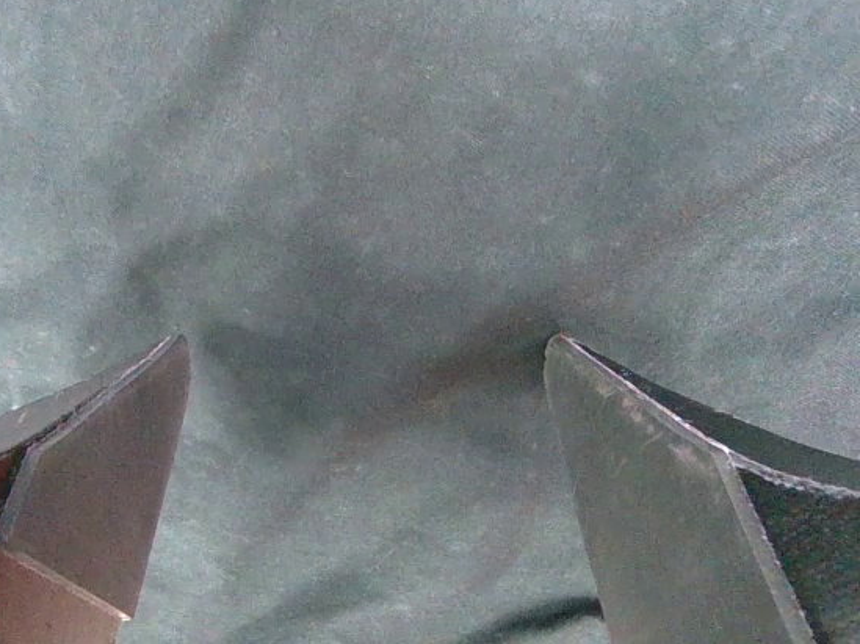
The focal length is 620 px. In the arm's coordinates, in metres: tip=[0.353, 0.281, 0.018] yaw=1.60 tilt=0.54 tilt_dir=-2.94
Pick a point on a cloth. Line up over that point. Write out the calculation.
Cloth: pixel (367, 143)
Where the gripper would land: (368, 341)
Error right in the image ≈ 0.000 m
Error up in the image ≈ 0.049 m
Image right, in the arm's axes = (cos(yaw), sin(yaw)) = (cos(1.60), sin(1.60)) = (-0.029, 1.000)
Image up, in the arm's axes = (-sin(yaw), cos(yaw)) = (-1.000, -0.029)
Move = error right × image right + error up × image up = 0.000 × (-0.029, 1.000) + 0.049 × (-1.000, -0.029) = (-0.049, -0.001) m
New position = tip + move = (0.353, 0.281) + (-0.049, -0.001) = (0.304, 0.280) m
Distance to move = √((-0.049)² + (-0.001)²) = 0.049 m
Lined up before moving (within 0.02 m)? 0.049 ≥ 0.02, so no
